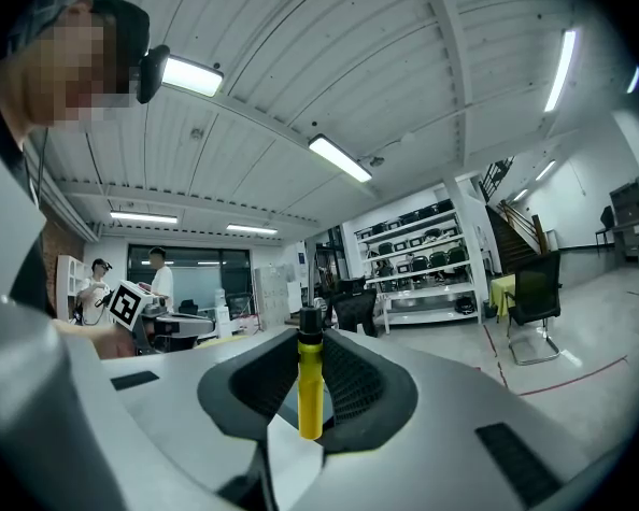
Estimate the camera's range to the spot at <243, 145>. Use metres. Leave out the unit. 1.67
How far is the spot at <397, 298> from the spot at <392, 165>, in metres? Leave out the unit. 2.43
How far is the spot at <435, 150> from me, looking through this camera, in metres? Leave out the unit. 2.14
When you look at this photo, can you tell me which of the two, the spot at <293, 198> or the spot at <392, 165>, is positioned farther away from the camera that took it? spot at <293, 198>
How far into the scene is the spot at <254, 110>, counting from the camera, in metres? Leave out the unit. 1.21
